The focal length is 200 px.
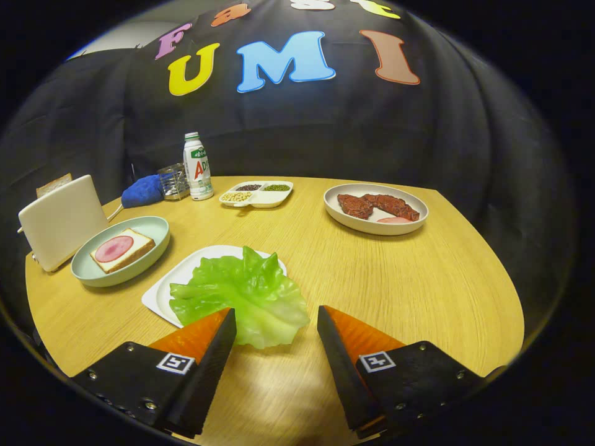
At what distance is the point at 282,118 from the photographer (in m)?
0.662

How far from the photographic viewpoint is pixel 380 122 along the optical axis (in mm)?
556

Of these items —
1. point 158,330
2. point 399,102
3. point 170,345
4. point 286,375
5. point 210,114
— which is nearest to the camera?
point 170,345

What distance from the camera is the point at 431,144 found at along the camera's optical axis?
516 mm

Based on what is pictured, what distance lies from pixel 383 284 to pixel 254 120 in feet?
2.554

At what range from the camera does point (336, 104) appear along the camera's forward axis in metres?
0.580

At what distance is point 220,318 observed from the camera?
4.65 inches

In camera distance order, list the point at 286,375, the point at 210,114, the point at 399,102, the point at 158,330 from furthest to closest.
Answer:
the point at 210,114, the point at 399,102, the point at 158,330, the point at 286,375

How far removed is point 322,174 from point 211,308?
2.098 feet

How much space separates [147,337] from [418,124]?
84.8cm

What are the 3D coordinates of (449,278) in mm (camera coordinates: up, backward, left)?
(-82, -209, -210)

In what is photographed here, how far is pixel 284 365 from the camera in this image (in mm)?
125

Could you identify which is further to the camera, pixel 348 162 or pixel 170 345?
pixel 348 162

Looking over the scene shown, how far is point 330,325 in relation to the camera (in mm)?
112

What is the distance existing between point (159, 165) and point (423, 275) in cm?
131.6

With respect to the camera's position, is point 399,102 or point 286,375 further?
point 399,102

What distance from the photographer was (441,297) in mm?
183

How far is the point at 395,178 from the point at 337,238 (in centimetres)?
44.6

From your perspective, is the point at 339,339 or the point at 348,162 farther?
the point at 348,162

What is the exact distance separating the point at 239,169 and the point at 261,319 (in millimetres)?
785

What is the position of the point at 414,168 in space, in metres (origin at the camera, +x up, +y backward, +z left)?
(0.208, -0.573, -0.391)

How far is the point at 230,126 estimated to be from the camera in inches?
29.15

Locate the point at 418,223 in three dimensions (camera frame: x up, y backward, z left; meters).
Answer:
(0.000, -0.296, -0.203)
